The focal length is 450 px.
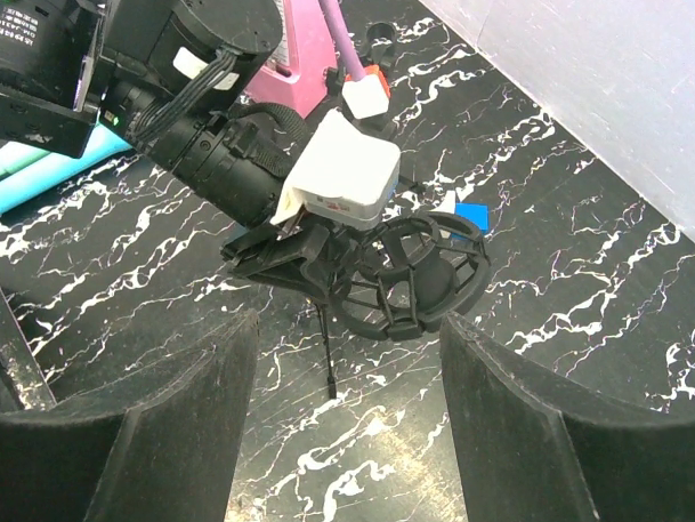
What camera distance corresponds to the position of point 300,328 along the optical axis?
19.77 inches

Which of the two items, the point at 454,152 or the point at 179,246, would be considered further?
the point at 454,152

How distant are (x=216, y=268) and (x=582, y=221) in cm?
45.5

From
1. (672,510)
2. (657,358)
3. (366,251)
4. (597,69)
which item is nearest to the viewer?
(672,510)

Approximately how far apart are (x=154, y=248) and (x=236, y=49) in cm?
39.1

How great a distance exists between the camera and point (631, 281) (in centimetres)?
52.5

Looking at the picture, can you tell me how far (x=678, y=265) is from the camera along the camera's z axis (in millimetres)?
533

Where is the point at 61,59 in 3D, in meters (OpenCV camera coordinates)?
(-0.142, -0.099, 0.220)

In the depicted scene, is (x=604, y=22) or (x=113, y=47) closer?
(x=113, y=47)

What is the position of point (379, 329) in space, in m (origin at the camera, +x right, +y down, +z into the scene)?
(0.020, 0.042, 0.277)

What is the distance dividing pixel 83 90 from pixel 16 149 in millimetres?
433

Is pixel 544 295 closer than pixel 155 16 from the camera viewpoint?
No

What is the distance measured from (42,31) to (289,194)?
140 millimetres

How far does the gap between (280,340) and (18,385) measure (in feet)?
0.937

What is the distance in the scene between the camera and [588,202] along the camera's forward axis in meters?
0.566

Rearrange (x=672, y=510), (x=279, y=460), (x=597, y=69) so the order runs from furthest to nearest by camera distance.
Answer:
1. (x=597, y=69)
2. (x=279, y=460)
3. (x=672, y=510)

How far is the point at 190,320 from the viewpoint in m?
0.505

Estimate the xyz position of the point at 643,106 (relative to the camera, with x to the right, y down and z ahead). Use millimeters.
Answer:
(343, -179, 511)

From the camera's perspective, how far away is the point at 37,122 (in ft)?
0.718

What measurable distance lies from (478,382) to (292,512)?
0.403 meters

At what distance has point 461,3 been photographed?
64.5 centimetres

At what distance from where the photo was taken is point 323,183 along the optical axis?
21.7 cm

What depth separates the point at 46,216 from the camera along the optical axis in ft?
1.821
